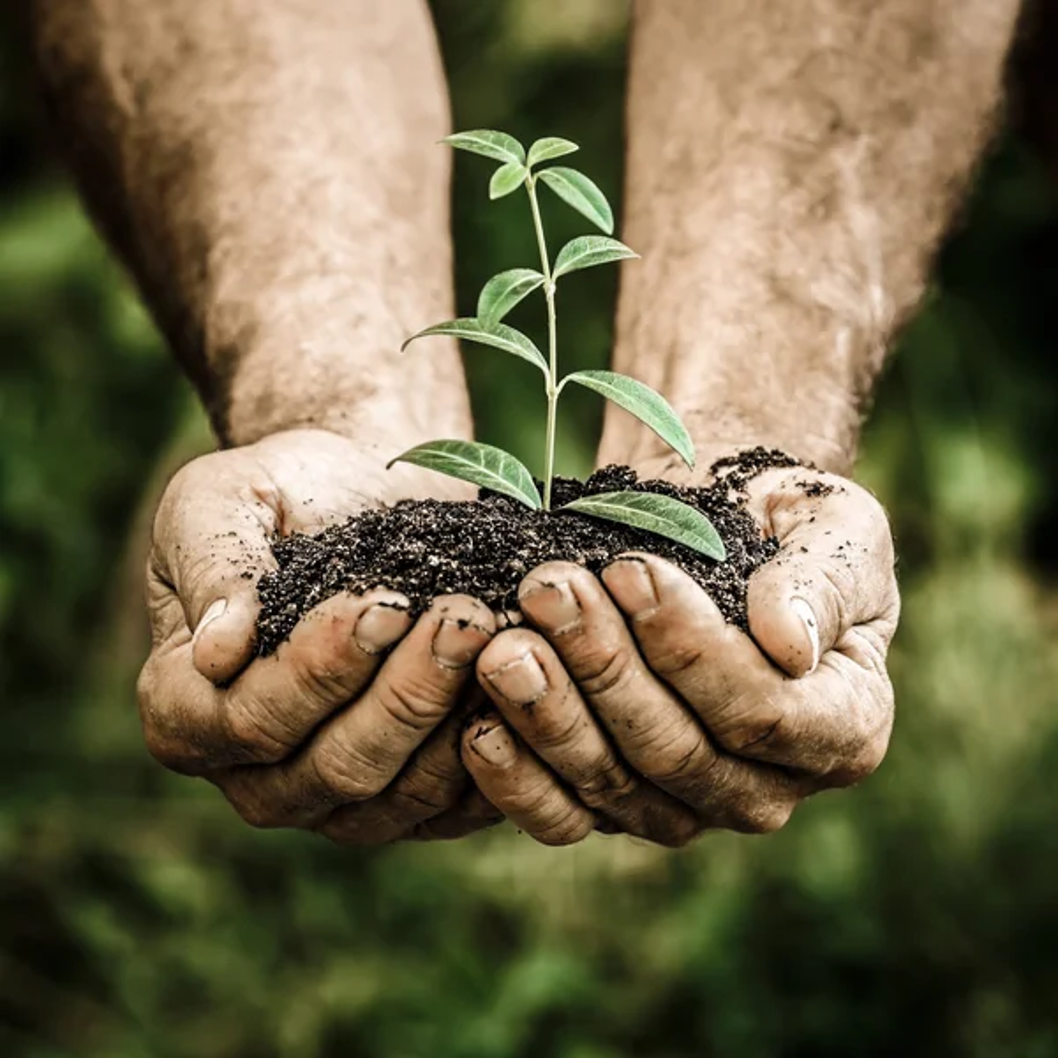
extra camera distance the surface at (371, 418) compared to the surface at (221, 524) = 0.096 m
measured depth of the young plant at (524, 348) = 0.600 m
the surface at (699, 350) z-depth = 0.742 m
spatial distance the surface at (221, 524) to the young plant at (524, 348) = 0.102 m
